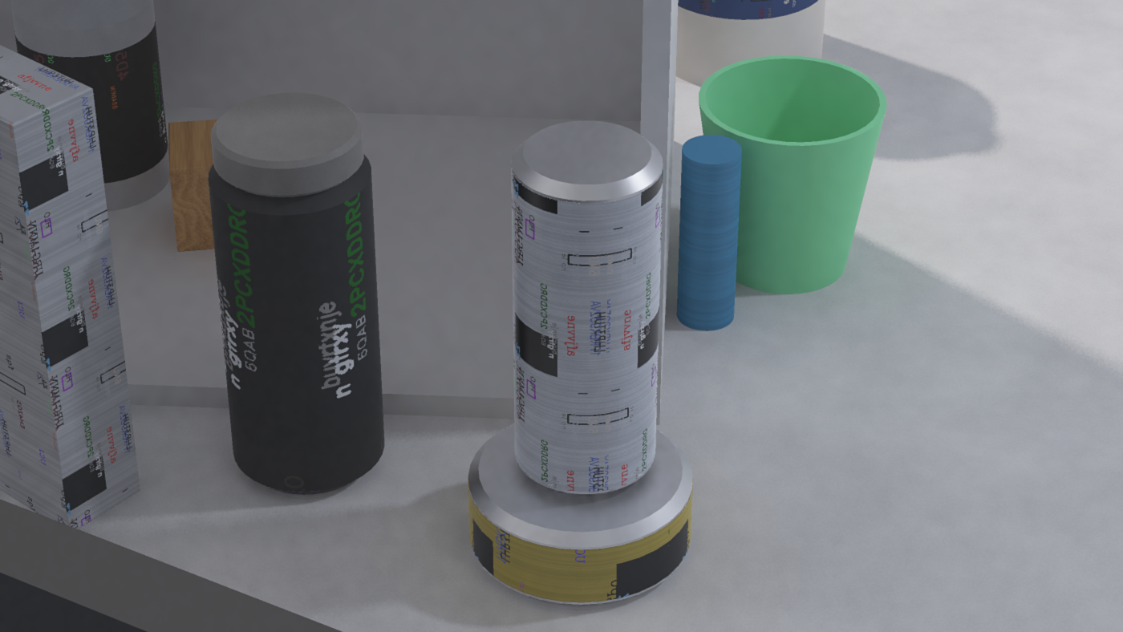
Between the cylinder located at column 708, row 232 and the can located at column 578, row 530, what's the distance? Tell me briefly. Approximately 191 mm.
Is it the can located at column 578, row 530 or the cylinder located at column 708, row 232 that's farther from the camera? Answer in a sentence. The cylinder is further.
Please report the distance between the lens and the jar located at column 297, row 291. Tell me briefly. Roughly 911 mm from the viewpoint.
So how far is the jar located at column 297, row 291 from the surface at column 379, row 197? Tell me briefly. roughly 235 mm
